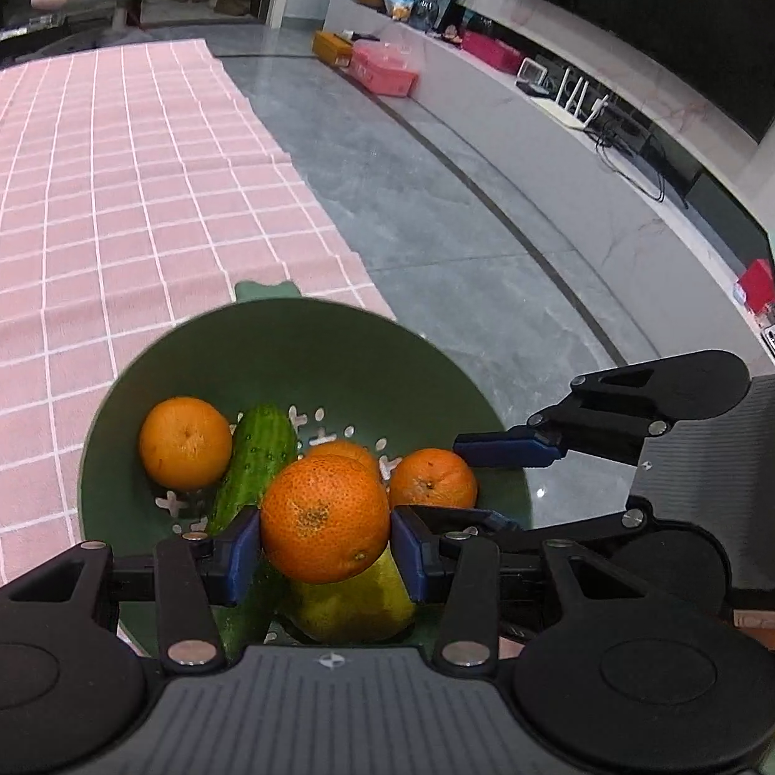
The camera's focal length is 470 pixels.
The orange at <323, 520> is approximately 38 millimeters in width.
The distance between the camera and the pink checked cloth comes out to 332 millimeters.
